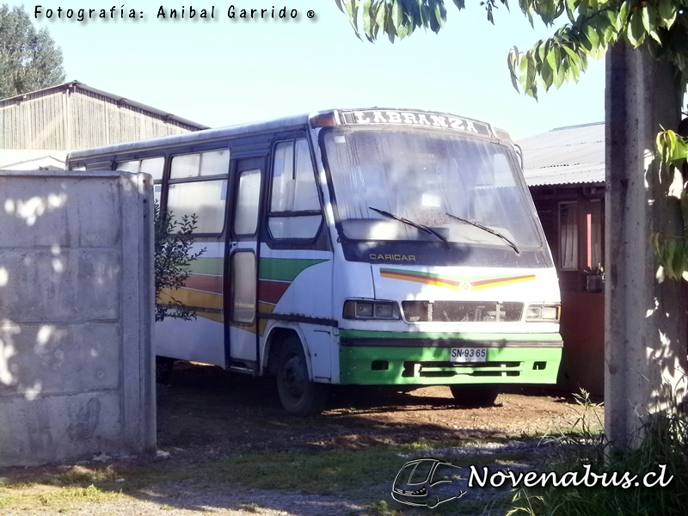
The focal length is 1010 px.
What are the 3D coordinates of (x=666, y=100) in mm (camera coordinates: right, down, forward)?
(1928, -942, 6016)

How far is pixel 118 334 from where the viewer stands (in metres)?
8.05

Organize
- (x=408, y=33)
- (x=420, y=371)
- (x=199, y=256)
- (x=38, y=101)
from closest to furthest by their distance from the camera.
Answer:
(x=408, y=33) → (x=420, y=371) → (x=199, y=256) → (x=38, y=101)

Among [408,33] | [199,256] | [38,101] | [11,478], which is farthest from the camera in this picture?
[38,101]

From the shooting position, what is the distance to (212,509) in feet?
21.1

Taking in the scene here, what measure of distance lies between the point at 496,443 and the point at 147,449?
2.99 metres

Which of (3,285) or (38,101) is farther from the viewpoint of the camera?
(38,101)

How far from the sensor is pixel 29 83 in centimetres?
6225

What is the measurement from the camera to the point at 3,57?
61.0 meters

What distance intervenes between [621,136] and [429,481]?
2699 millimetres

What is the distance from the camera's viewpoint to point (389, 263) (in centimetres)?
952

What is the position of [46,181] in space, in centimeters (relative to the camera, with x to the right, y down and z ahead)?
(-230, -59, 779)

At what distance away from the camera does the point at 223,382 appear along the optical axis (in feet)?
44.8

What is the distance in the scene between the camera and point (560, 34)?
517 cm

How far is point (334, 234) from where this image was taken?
380 inches

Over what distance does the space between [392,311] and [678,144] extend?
4.51 m

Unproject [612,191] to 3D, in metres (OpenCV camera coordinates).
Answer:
(1.64, -0.41, 6.13)

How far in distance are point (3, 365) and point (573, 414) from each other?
5739 millimetres

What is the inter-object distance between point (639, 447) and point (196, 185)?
7644mm

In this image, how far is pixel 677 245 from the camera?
17.5 ft

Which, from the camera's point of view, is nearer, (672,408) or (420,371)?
(672,408)

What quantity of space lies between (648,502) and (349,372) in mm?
4286

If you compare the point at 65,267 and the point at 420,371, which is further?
the point at 420,371
